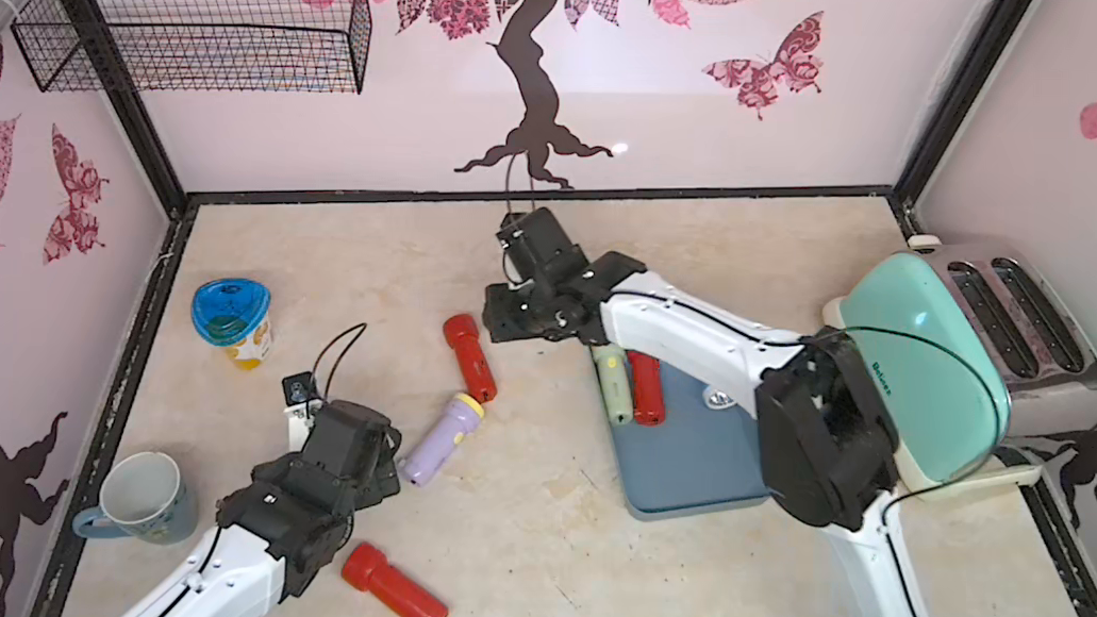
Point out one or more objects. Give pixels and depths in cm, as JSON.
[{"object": "blue lidded snack cup", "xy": [230, 313], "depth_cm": 96.1}, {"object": "black wire basket", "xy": [84, 29], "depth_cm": 97.6}]
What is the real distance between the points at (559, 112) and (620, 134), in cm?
11.2
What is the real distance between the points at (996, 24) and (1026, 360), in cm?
47.0
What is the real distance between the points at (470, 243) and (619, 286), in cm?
50.4
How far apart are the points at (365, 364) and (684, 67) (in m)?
0.621
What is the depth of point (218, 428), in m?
0.985
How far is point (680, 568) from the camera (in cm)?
87.0
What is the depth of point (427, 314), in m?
1.092
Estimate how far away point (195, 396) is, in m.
1.026
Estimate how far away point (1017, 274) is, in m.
0.907
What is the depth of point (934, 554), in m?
0.881
